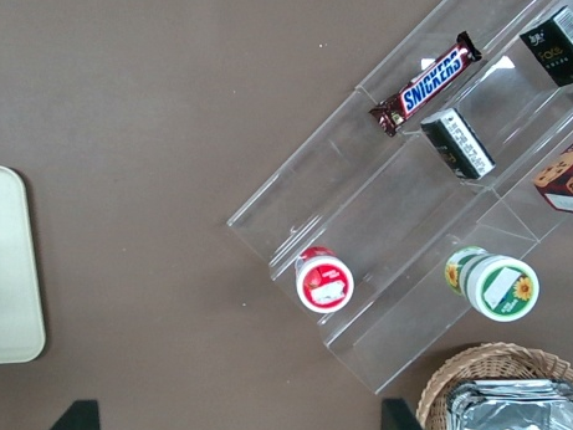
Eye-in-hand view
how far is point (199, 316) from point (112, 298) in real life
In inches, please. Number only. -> 4.5
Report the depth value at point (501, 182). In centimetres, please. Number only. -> 51.3
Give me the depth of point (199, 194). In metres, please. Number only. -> 0.619
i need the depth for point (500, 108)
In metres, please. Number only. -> 0.608
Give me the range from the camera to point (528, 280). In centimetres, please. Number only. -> 39.0
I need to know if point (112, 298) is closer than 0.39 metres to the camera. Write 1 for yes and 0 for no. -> 0
